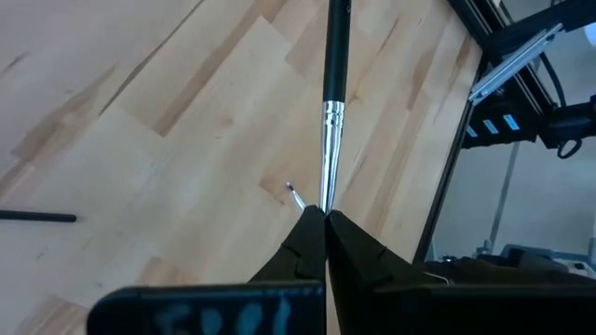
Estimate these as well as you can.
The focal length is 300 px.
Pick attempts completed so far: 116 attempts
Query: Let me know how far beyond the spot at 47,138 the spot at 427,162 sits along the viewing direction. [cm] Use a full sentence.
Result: The distance from the camera to the spot at 427,162 minus the distance to the spot at 47,138 comes out to 21.7cm.
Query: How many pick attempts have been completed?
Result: 116 attempts
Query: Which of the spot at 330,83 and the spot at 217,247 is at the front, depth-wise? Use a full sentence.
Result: Of the spot at 217,247 and the spot at 330,83, the one nearer the lens is the spot at 330,83.
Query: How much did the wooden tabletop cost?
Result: The photo can't show its price.
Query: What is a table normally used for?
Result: It gives a flat surface for putting things on or working at.
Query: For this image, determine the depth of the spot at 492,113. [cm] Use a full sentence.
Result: The depth of the spot at 492,113 is 62.4cm.
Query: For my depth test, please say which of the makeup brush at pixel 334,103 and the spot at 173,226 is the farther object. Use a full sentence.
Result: Between the makeup brush at pixel 334,103 and the spot at 173,226, the object deeper in the scene is the spot at 173,226.
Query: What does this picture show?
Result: A dark gripper holds a thin black-and-silver tool over a wooden tabletop, with other thin items on the table and black equipment beyond its edge.
